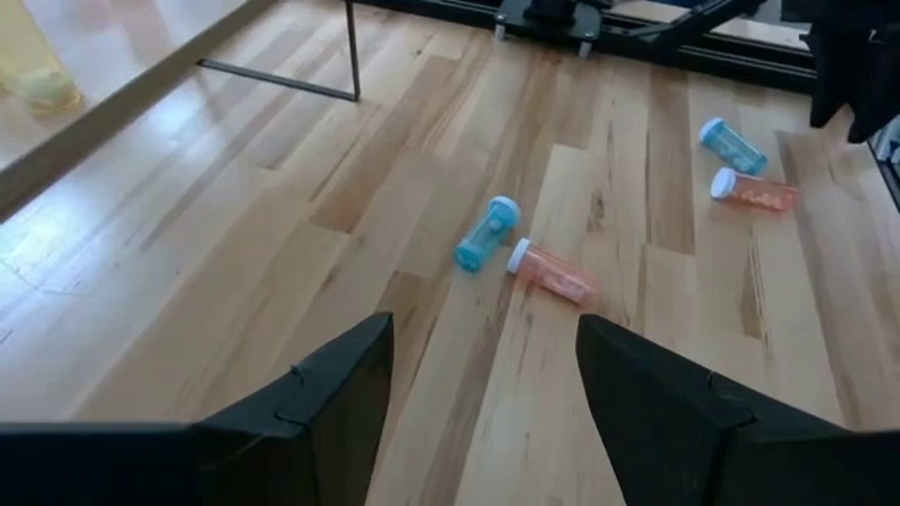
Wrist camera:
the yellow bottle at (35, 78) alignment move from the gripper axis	Left by 19.0 cm, up by 6.1 cm
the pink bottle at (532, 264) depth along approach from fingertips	20.9 cm
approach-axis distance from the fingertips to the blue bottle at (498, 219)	24.5 cm
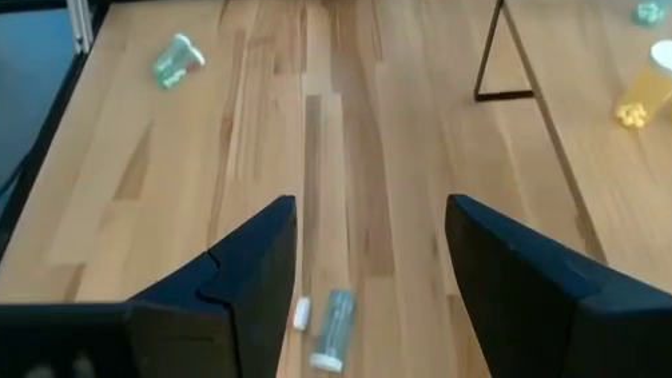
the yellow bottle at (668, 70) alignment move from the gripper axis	Right by 18.8 cm, up by 0.3 cm
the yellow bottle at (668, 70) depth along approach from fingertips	15.9 cm
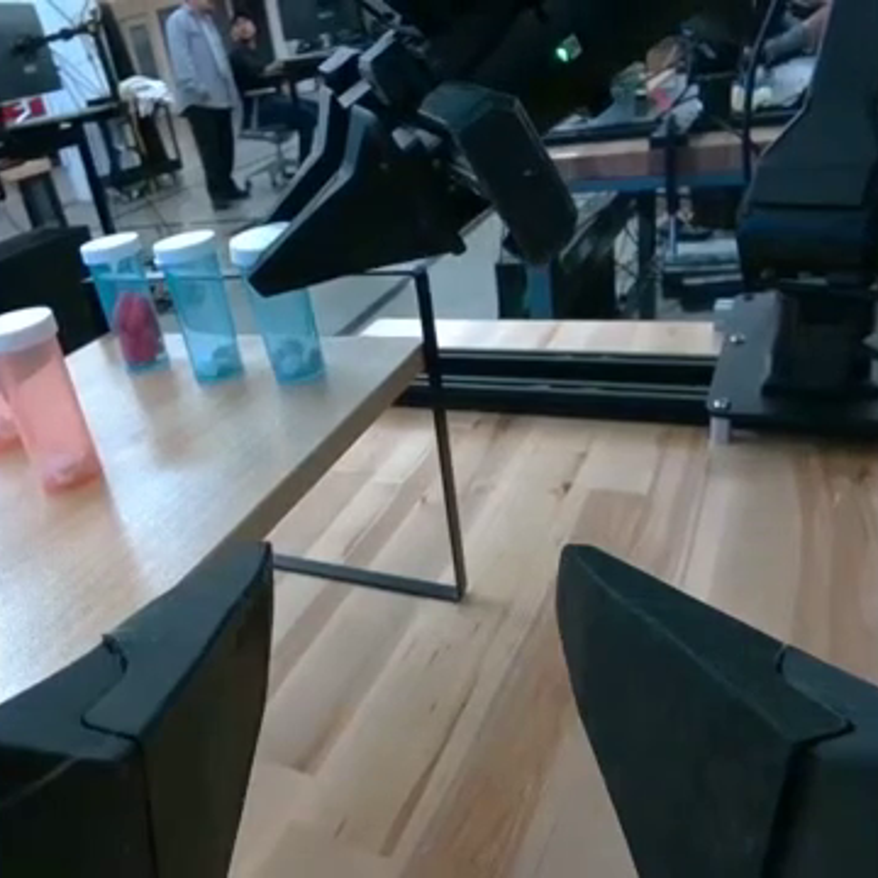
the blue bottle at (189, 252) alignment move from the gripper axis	Left by 8.2 cm, up by 1.9 cm
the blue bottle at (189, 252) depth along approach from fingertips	23.9 cm
